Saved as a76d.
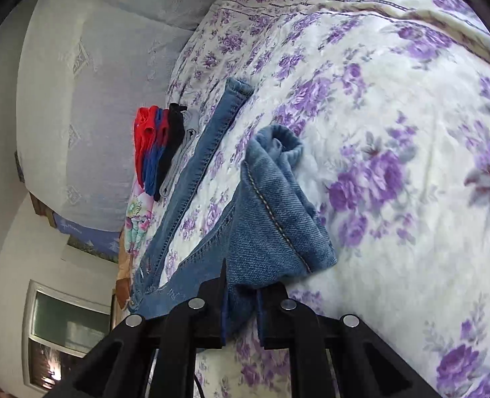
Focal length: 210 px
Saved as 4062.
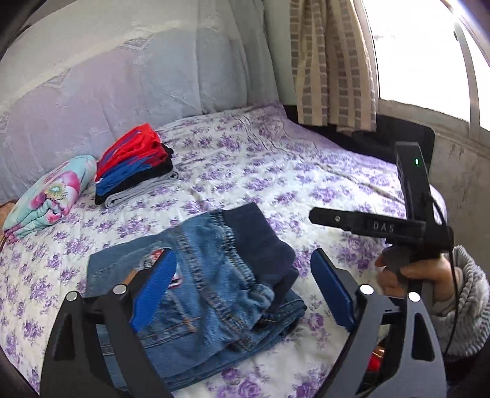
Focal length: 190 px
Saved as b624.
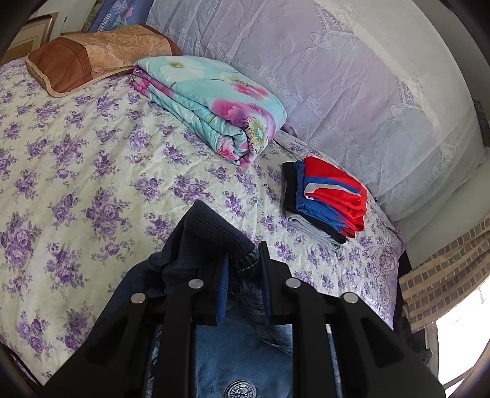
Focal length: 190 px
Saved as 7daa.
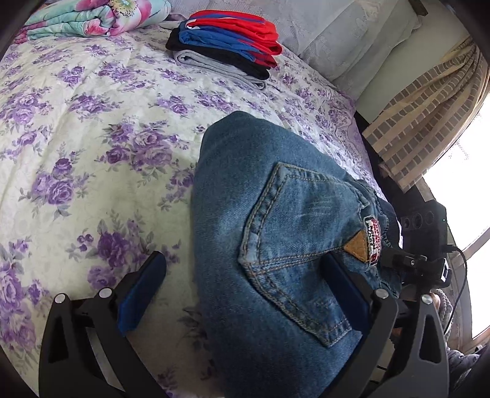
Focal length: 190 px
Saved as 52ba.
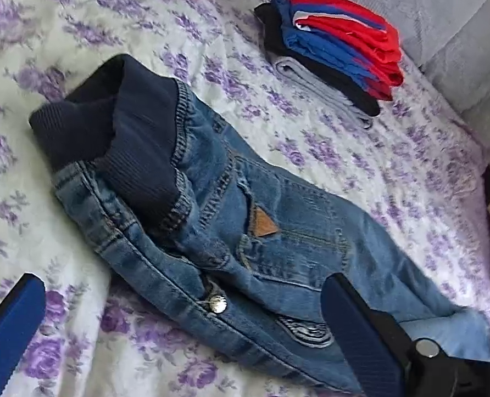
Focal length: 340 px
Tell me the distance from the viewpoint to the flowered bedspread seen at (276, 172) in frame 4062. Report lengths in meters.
0.51
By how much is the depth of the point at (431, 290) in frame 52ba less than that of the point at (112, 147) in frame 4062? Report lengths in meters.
0.12
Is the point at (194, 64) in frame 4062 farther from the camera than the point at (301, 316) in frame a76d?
yes
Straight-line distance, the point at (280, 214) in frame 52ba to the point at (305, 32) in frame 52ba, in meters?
0.35
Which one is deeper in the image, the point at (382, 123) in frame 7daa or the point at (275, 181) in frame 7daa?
point at (382, 123) in frame 7daa
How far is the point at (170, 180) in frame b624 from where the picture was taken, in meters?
0.31
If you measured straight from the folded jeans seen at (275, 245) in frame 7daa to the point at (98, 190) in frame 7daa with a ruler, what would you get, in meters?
0.11
